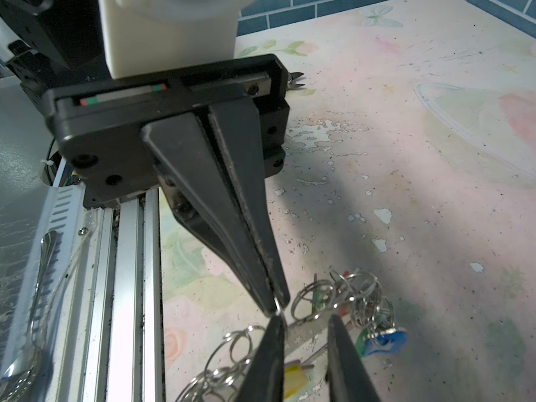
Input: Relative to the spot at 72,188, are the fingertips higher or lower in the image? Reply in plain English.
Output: In the image, the fingertips appear lower than the spot at 72,188.
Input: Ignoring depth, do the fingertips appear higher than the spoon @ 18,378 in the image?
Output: Yes.
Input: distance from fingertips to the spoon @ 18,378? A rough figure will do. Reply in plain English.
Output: About 28 centimetres from the spoon @ 18,378.
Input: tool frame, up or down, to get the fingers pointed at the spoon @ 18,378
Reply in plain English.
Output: Move down.
